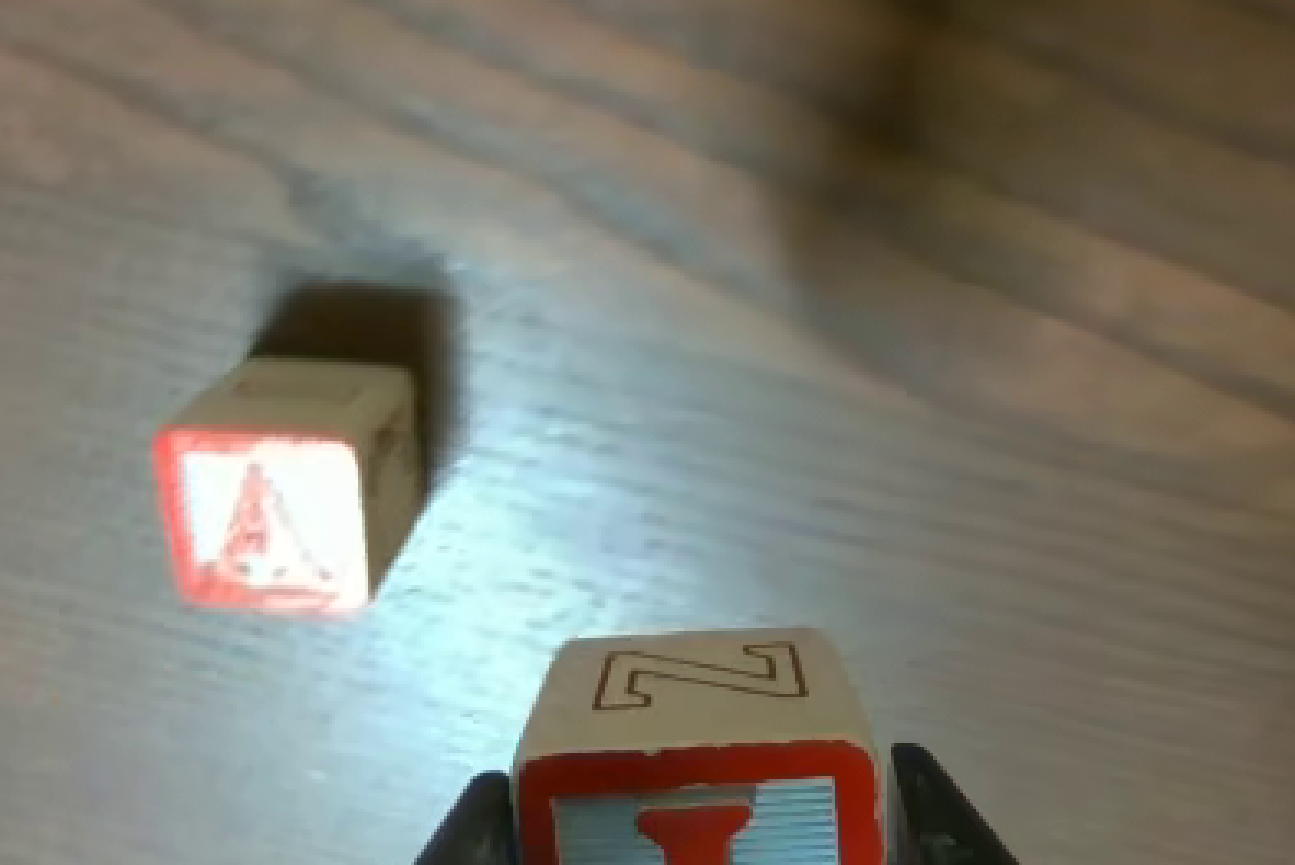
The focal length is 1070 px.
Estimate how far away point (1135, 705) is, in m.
0.196
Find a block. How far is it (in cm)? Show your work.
Position in the image: (277, 514)
Edges: (156, 485), (422, 485)
Size in pixels = 422 - 156 = 266 px
True size ≈ 4.0 cm
Distance from the camera = focal length · true size / size in pixels = 1070 · 4.0 / 266 = 16.1 cm
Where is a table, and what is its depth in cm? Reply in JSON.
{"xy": [1280, 366], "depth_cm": 16.8}
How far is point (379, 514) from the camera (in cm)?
16.4
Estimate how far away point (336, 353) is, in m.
0.177
